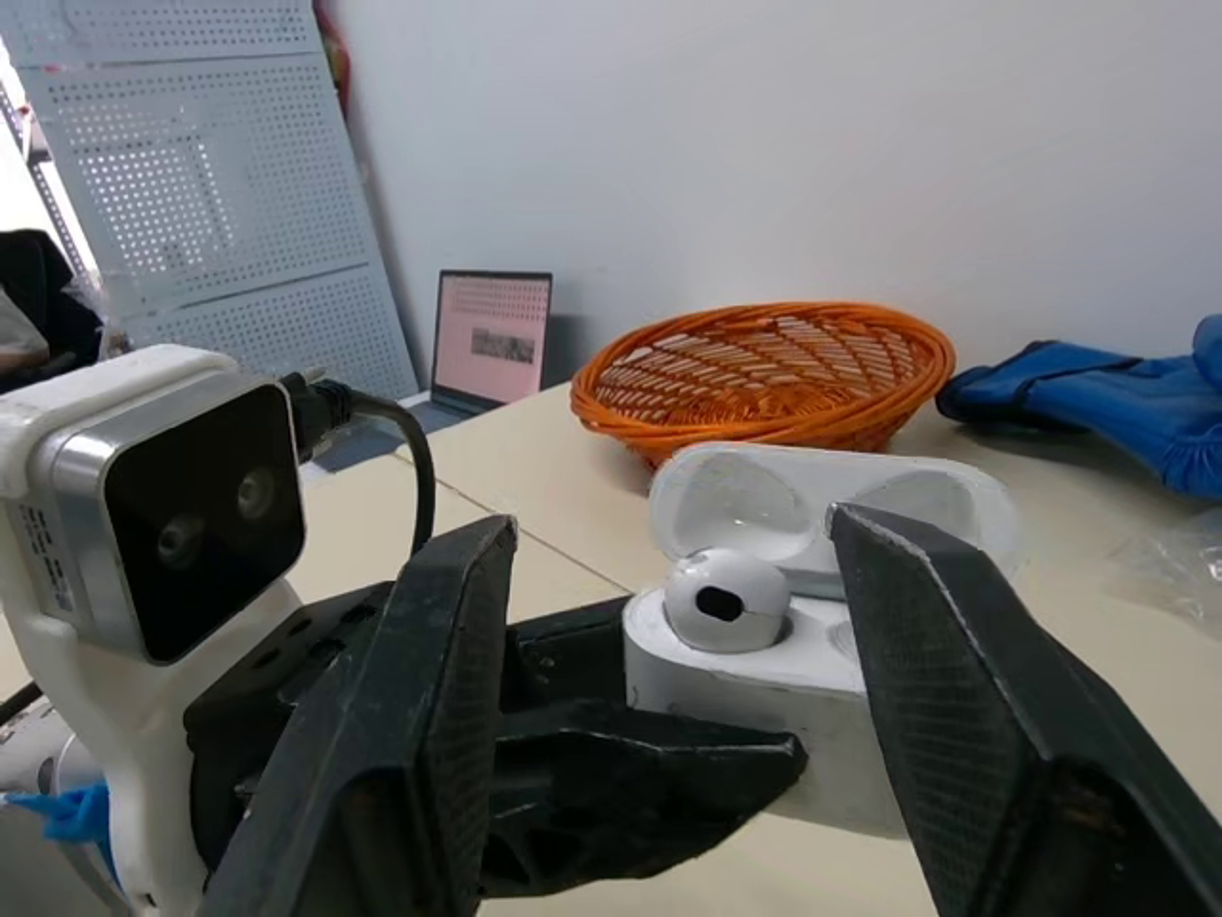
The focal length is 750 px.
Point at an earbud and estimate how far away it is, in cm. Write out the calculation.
Position in the image: (728, 597)
Opposite edges: (665, 600), (789, 600)
Apparent size = 789 - 665 = 124 px
Actual size: about 1.8 cm
Depth = focal length * actual size / apparent size = 750 * 1.8 / 124 = 10.9 cm
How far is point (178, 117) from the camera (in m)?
1.11
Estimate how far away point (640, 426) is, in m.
0.48
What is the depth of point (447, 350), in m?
1.12
